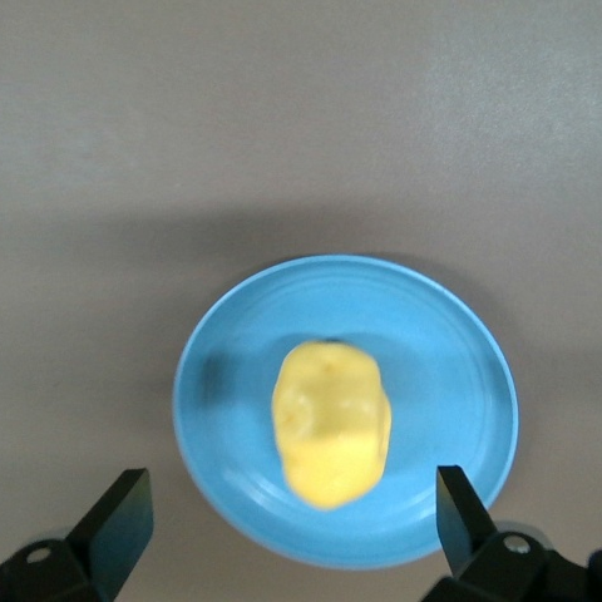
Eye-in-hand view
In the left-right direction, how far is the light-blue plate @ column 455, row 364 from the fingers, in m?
That's 0.084 metres to the right.
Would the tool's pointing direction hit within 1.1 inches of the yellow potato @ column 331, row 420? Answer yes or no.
yes
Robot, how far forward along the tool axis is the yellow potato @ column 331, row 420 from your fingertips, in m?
Approx. 0.073 metres.
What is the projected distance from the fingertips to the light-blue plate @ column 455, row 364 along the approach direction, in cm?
About 10.7 centimetres, forward only.
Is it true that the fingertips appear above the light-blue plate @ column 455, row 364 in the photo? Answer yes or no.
No.
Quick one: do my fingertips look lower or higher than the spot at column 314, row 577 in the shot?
In the shot, the fingertips appear higher than the spot at column 314, row 577.
